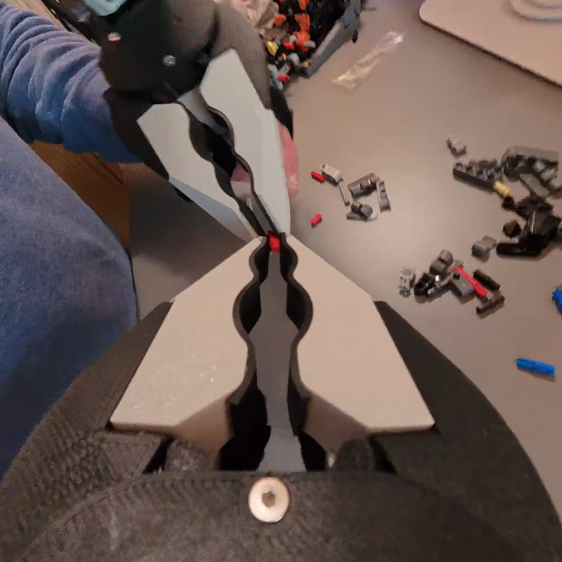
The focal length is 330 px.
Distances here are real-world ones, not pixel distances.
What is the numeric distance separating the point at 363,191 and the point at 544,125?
0.448 ft

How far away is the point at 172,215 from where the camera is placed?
1.136 feet

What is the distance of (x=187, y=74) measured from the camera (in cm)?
17.3

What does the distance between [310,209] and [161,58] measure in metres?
0.16

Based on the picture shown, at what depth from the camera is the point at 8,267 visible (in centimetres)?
18.8

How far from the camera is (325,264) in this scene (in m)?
0.11

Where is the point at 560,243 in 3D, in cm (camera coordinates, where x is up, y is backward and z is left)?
(2.4, -20.7, -17.0)

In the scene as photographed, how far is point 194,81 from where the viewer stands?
0.18m

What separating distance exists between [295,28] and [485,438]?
1.529 feet

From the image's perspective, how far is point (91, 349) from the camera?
0.23 m

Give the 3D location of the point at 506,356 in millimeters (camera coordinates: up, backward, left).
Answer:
(-41, -190, -125)

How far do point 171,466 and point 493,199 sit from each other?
26.0 centimetres

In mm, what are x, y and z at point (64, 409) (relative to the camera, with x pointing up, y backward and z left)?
(-25, -66, 43)

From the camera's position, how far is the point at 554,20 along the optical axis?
28.5 cm

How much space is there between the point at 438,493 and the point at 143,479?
0.04 meters

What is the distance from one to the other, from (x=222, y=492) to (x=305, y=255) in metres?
0.08

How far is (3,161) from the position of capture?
215mm

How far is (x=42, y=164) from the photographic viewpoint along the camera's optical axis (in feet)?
0.85
